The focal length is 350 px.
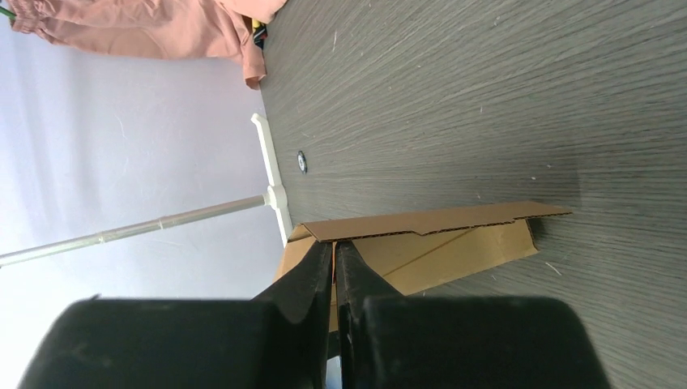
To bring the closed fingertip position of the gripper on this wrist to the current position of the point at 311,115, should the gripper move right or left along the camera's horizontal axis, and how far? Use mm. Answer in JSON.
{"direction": "left", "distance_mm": 36}

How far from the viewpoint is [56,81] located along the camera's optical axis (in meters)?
0.693

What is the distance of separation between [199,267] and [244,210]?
0.163 metres

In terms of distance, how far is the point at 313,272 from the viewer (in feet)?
0.323

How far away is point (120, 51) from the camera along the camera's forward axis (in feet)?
2.324

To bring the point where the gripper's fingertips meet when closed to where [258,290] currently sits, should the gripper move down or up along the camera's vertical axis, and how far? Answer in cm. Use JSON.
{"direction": "down", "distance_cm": 20.3}

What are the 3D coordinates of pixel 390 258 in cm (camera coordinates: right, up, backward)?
(2.5, -2.9, -17.2)

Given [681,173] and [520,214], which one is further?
[520,214]

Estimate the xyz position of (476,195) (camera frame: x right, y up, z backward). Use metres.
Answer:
(0.090, 0.002, -0.230)

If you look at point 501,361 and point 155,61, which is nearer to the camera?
point 501,361

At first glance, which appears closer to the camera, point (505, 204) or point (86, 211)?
point (505, 204)

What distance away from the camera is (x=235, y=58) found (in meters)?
0.776

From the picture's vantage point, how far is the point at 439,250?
7.10 inches

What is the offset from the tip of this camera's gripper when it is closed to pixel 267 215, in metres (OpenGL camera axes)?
(-0.168, -0.023, -0.691)

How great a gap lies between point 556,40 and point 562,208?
0.080 m

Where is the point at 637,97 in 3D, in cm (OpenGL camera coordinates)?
(11.6, 4.0, -13.5)

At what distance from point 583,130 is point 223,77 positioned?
0.782 meters

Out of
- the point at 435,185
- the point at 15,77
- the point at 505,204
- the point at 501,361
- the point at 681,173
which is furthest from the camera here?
the point at 15,77

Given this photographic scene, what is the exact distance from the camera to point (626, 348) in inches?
6.42

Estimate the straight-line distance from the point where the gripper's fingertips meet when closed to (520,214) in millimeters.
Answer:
92

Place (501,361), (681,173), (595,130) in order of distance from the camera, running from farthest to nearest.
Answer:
(595,130)
(681,173)
(501,361)

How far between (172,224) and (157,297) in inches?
7.53

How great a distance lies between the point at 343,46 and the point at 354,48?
24 millimetres

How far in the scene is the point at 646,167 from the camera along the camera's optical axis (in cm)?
13.8

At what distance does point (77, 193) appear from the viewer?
0.722 m

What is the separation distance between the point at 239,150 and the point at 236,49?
219 millimetres

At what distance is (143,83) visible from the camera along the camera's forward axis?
74.5 cm
